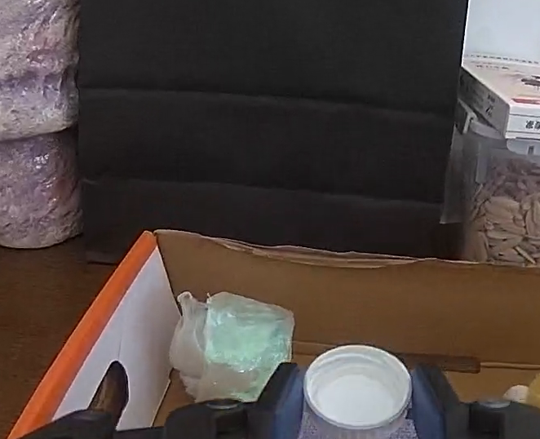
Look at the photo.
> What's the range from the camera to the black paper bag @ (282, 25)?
37 cm
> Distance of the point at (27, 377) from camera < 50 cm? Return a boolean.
true
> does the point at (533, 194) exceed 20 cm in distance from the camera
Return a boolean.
true
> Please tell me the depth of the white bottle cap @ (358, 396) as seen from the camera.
15 cm
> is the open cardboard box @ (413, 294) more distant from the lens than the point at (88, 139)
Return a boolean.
false
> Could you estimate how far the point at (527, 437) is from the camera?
8 cm
